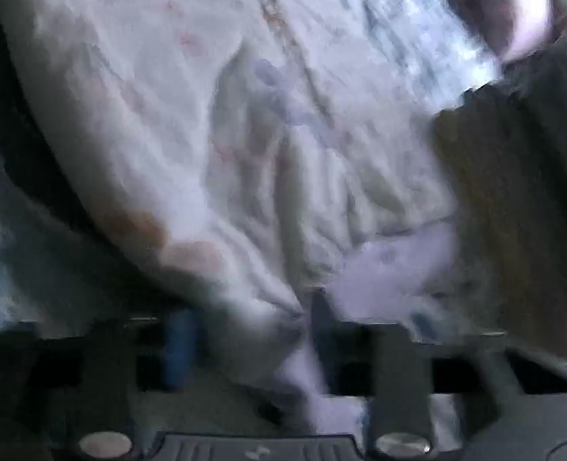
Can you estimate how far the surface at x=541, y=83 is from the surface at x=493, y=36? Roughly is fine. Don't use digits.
thirty-three inches
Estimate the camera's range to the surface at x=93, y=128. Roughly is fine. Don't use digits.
five inches
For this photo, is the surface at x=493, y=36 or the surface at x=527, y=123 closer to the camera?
the surface at x=527, y=123
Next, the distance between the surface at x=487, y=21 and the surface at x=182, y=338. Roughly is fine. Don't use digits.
fifty-one inches
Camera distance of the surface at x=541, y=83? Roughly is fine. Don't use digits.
seventeen inches
